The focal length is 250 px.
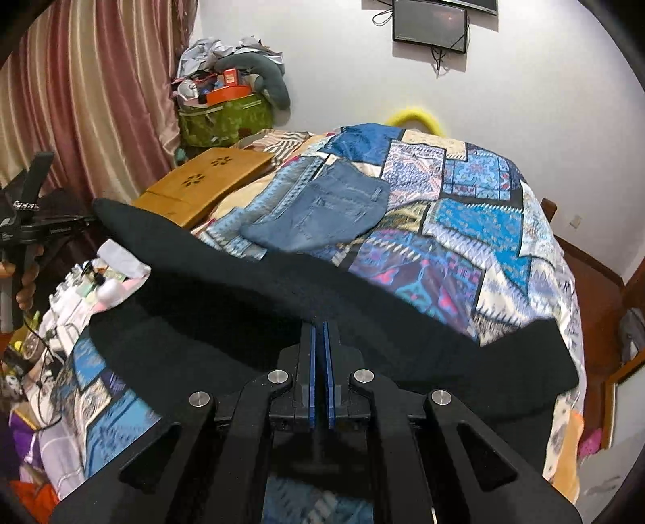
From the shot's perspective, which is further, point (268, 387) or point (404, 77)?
point (404, 77)

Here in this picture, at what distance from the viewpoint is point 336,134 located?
77.1cm

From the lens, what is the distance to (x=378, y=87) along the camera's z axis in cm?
117.5

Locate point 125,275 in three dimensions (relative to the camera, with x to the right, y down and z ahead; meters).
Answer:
(-0.541, 0.022, 0.564)

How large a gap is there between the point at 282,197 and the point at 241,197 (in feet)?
0.337

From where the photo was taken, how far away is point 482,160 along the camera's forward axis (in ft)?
1.771

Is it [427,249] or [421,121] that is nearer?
[427,249]

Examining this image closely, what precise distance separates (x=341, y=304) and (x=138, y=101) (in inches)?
72.64

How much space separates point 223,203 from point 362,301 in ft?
1.444

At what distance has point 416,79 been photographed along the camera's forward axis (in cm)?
103.0

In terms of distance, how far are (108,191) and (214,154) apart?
0.925 meters

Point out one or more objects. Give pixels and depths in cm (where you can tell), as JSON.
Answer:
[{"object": "green bag", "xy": [222, 117], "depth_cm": 127.9}, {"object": "pants", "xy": [242, 298]}, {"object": "patchwork bedspread", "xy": [476, 226], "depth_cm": 37.0}]

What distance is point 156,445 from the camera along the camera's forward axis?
1.70 inches

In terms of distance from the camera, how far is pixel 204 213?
0.620m

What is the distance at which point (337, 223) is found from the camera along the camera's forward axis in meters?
0.498

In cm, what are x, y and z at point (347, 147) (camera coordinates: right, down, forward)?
(9.7, -35.7, 67.8)

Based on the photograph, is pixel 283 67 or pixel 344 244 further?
pixel 283 67

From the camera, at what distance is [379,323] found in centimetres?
24.0
